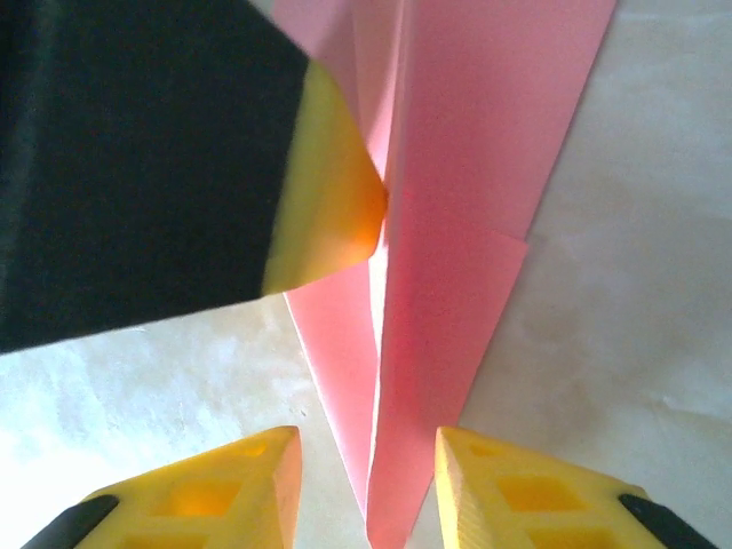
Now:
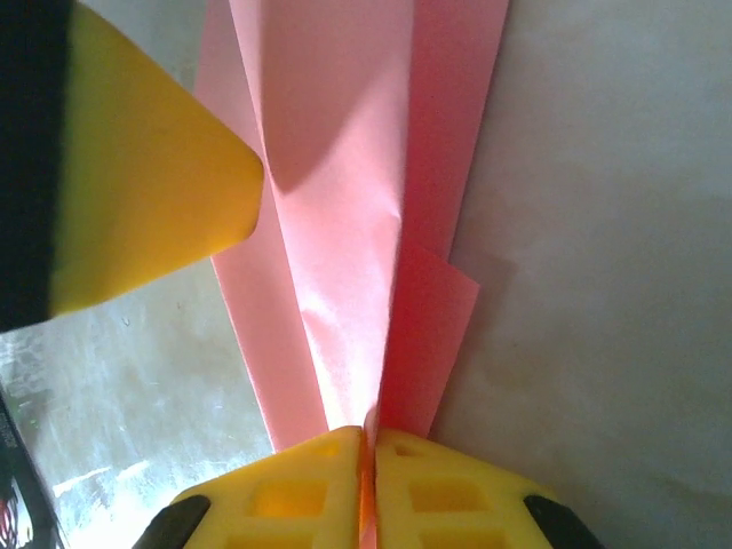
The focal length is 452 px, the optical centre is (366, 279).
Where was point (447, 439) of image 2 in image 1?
[483, 376]
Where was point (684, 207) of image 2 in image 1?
[688, 220]
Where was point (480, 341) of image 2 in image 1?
[524, 301]
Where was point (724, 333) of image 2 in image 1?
[701, 303]
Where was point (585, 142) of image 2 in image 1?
[627, 167]
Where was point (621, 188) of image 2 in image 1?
[648, 202]
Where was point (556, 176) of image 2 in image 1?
[602, 187]
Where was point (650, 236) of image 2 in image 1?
[663, 236]
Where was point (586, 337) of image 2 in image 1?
[608, 302]
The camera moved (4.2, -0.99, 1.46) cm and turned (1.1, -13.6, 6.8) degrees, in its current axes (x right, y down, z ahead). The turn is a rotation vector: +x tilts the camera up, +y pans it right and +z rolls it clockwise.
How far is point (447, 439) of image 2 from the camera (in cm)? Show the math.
Match in image 1: (483, 376)
Lens distortion: small
With the camera's turn undone = (483, 376) rotated by (-1.1, 13.6, -6.8) degrees = (621, 373)
Parallax in x = 621 - 447 = 174 px
Pixels from centre = 621 - 366 = 255 px
Depth = (focal length · move right - pixels from centre · move ahead) / parallax = (452 · 4.2 - 255 · 1.46) / 174 = (1898.4 - 372.3) / 174 = 1526.1 / 174 = 8.8 cm
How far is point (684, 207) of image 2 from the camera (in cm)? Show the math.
Match in image 1: (688, 220)
Lens distortion: small
With the camera's turn undone = (688, 220) rotated by (-1.1, 13.6, -6.8) degrees = (873, 162)
Parallax in x = 873 - 684 = 189 px
Pixels from centre = 873 - 366 = 507 px
Depth = (focal length · move right - pixels from centre · move ahead) / parallax = (452 · 4.2 - 507 · 1.46) / 189 = (1898.4 - 740.22) / 189 = 1158.18 / 189 = 6.1 cm
